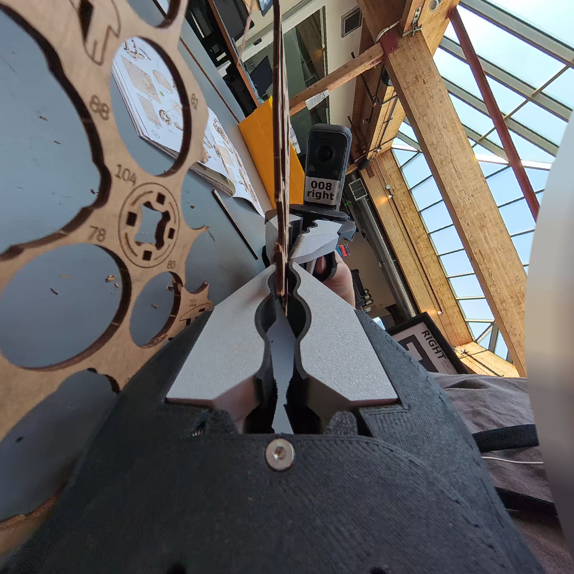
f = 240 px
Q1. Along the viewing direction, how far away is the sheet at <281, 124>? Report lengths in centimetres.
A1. Roughly 10.0 centimetres from the viewpoint.

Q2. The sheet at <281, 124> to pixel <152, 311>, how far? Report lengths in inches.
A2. Somewhere around 4.2 inches.

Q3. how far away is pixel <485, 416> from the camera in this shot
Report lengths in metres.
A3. Estimated at 0.229 metres.

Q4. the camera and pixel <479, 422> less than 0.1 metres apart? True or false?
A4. False.

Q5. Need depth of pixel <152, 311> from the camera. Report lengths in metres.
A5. 0.122 metres, roughly.

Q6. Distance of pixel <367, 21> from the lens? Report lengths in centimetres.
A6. Roughly 394.0 centimetres from the viewpoint.

